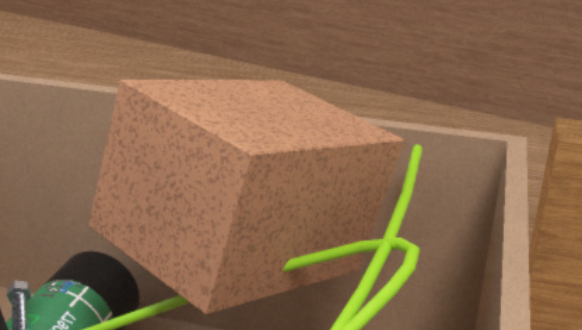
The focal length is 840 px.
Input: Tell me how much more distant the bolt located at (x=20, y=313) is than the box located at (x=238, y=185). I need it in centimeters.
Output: approximately 12.2 centimetres
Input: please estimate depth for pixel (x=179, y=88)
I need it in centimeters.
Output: approximately 41.1 centimetres
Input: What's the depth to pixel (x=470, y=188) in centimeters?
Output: approximately 51.2 centimetres
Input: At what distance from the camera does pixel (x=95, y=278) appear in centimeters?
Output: approximately 54.0 centimetres
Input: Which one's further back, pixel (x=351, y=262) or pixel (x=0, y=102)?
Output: pixel (x=0, y=102)
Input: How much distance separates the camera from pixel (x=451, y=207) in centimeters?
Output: approximately 51.9 centimetres
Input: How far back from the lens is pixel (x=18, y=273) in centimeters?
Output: approximately 62.1 centimetres
